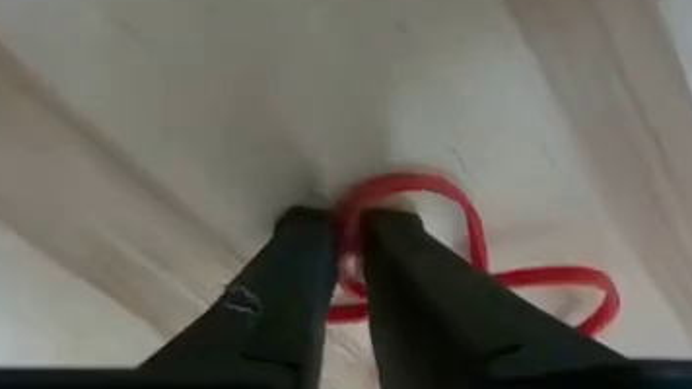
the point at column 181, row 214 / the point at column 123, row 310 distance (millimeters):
24
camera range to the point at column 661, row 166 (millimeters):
111
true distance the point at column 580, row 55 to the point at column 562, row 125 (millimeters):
12
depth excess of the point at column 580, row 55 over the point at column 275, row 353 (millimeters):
32
